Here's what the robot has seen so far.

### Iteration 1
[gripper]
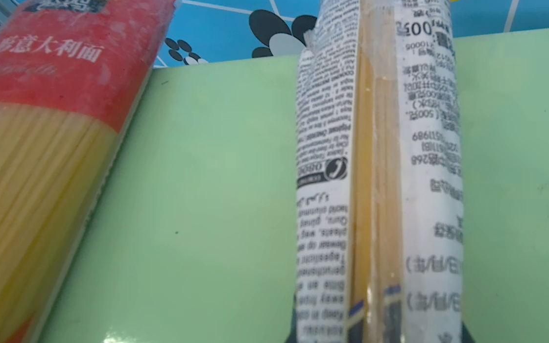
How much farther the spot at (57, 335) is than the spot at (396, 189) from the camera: 8 centimetres.
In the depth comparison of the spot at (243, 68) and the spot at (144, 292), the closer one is the spot at (144, 292).
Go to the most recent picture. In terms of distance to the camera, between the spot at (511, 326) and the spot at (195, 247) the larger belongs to the spot at (195, 247).
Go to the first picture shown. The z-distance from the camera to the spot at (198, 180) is 17 centimetres.

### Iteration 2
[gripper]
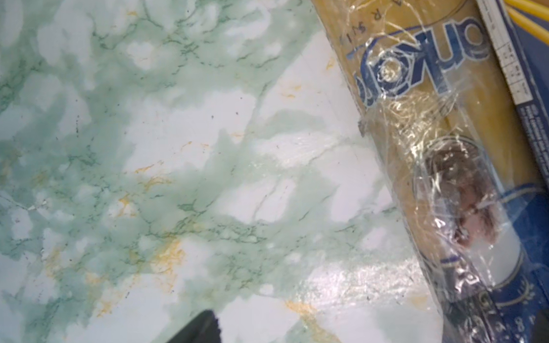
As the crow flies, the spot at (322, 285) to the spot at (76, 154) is 19 centimetres.

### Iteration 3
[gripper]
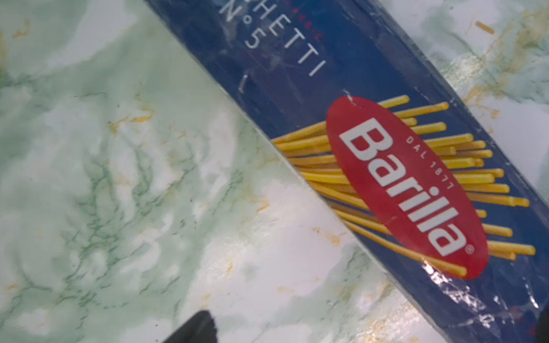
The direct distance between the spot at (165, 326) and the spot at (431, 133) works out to 18 centimetres.
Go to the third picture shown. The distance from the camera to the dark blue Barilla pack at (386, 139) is 12 centimetres.
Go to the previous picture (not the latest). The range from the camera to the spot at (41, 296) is 32 centimetres.
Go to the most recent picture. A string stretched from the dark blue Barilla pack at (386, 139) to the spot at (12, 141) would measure 22 centimetres.
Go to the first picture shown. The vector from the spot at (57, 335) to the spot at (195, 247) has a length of 5 centimetres.
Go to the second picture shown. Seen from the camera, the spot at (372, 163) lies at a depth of 16 centimetres.
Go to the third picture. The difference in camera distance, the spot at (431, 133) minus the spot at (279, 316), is -8 centimetres.
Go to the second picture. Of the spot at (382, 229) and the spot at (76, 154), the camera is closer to the spot at (382, 229).
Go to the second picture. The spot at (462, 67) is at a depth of 10 centimetres.
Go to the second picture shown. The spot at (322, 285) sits 19 centimetres from the camera.
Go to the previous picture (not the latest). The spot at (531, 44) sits 8 centimetres from the camera.
